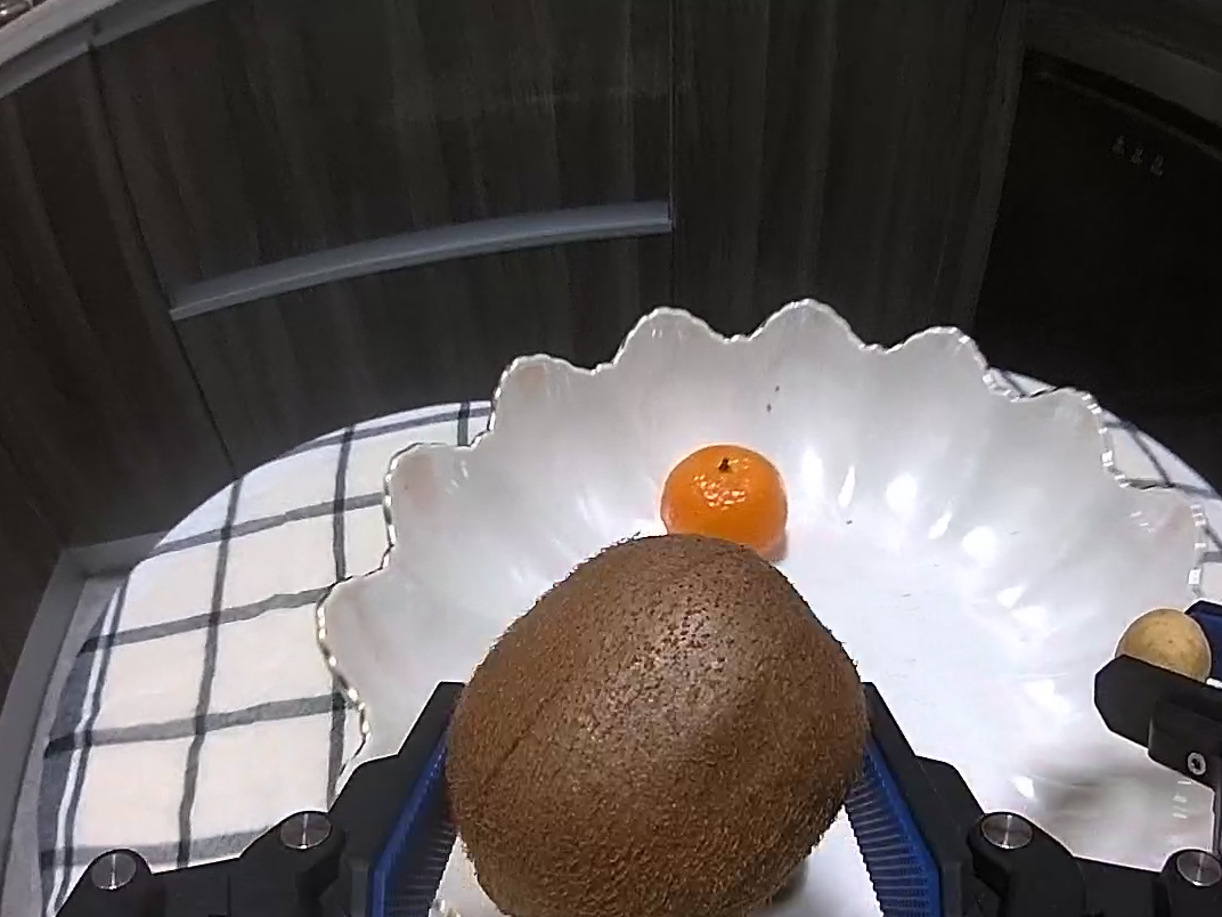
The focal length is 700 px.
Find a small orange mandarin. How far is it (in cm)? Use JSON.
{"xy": [726, 491], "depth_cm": 25.1}
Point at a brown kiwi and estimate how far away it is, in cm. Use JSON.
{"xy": [658, 745], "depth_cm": 7.7}
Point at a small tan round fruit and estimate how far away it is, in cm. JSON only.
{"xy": [1165, 648], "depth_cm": 12.6}
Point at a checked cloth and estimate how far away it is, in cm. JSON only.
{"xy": [208, 654], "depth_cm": 24.6}
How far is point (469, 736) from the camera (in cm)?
8.6
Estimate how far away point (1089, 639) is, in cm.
22.0
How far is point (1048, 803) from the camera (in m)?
0.190
